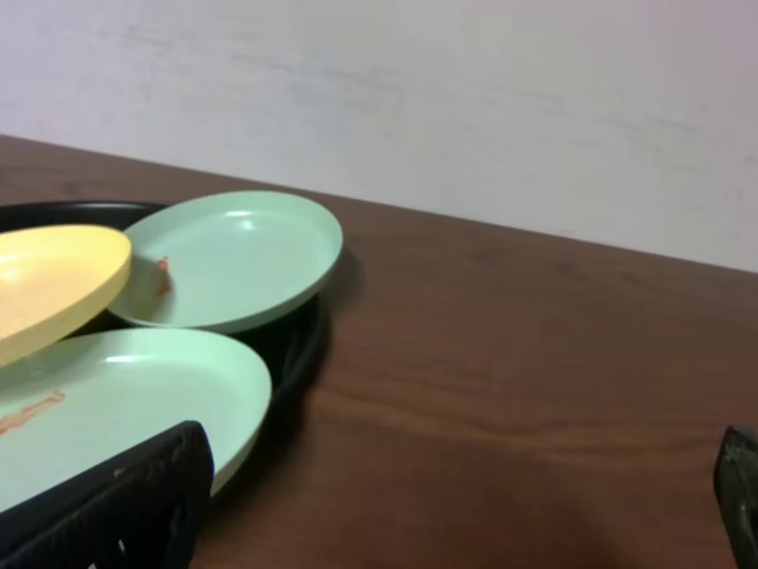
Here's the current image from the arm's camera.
[INFO] hand lateral shift for the yellow plate at (21, 293) (cm): 30.1 to the left
[INFO] end effector approach offset of the yellow plate at (21, 293) (cm): 24.1
